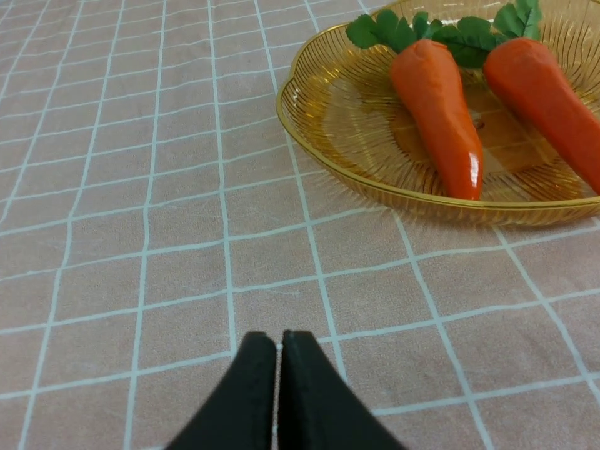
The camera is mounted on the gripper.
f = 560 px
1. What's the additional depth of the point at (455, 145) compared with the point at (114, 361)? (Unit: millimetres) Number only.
51
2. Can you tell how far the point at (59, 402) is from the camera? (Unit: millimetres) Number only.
250
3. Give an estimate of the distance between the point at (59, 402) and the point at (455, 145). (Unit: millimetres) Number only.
239
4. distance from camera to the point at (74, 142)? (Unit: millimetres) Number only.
412
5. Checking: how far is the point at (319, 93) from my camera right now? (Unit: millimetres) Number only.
395
